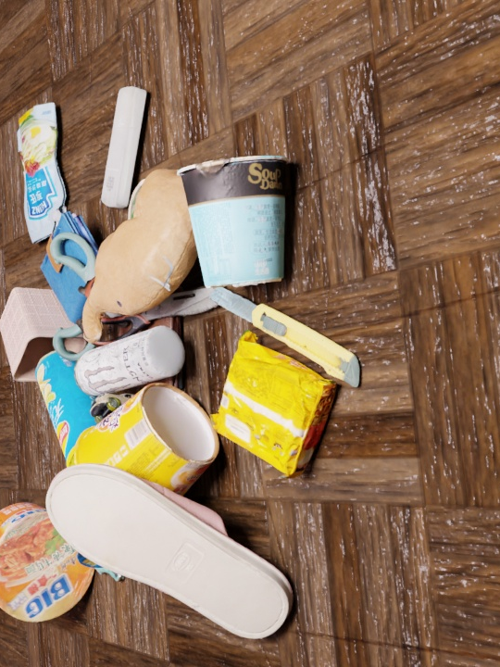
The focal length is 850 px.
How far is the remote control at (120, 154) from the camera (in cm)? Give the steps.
Opposite edges: (133, 86), (113, 208)
Actual size across the view ≈ 15.5 cm
Apparent size = √((133 − 113)² + (208 − 86)²) = 124 px
Distance = focal length × actual size ÷ apparent size = 850 × 15.5 ÷ 124 = 106.2 cm
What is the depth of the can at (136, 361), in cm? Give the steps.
Opposite edges: (74, 377), (183, 345)
Actual size across the view ≈ 13.2 cm
Apparent size = √((183 − 74)² + (377 − 345)²) = 114 px
Distance = focal length × actual size ÷ apparent size = 850 × 13.2 ÷ 114 = 98.4 cm
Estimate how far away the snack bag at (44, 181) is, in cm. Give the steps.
Opposite edges: (35, 105), (48, 237)
Actual size across the view ≈ 19.6 cm
Apparent size = √((48 − 35)² + (237 − 105)²) = 133 px
Distance = focal length × actual size ÷ apparent size = 850 × 19.6 ÷ 133 = 125.3 cm
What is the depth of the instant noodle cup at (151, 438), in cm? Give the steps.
Opposite edges: (88, 427), (214, 459)
Actual size across the view ≈ 14.4 cm
Apparent size = √((214 − 88)² + (459 − 427)²) = 130 px
Distance = focal length × actual size ÷ apparent size = 850 × 14.4 ÷ 130 = 94.2 cm
